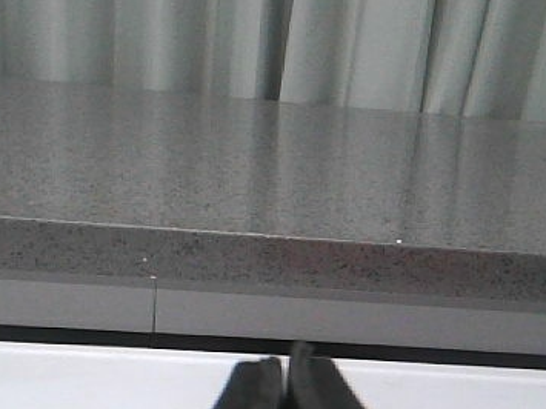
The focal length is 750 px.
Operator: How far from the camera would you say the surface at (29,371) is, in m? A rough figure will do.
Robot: 0.53 metres
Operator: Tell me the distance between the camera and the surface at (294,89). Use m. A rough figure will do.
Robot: 1.20 metres
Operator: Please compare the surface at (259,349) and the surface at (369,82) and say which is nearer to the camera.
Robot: The surface at (259,349)
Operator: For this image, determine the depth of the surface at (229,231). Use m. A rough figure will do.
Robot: 0.55 metres
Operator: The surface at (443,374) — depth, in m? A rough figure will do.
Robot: 0.57 metres
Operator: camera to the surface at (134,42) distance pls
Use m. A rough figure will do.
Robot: 1.18 metres
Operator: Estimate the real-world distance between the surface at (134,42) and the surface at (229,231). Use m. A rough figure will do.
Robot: 0.71 metres
